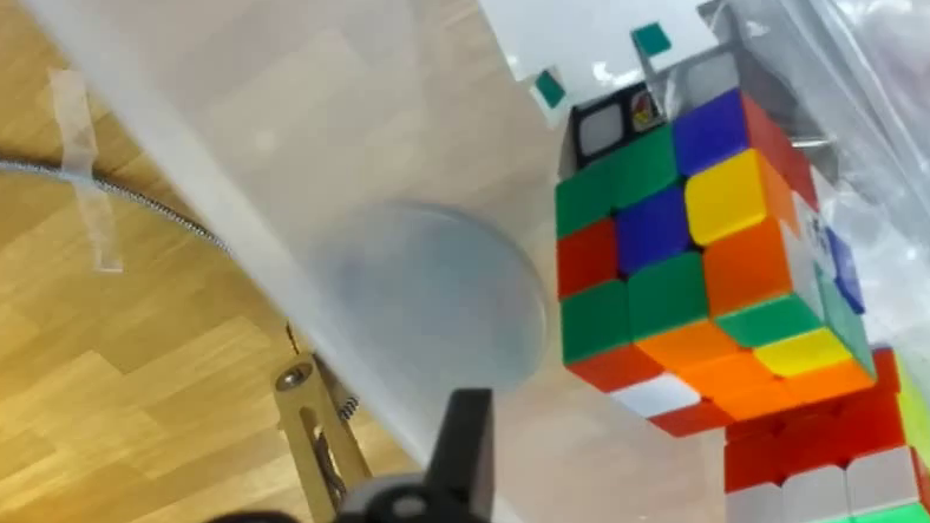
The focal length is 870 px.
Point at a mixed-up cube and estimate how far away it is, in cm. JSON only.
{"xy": [706, 273], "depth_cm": 18.4}
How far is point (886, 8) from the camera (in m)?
0.209
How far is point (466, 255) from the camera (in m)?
0.480
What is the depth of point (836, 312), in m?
0.196
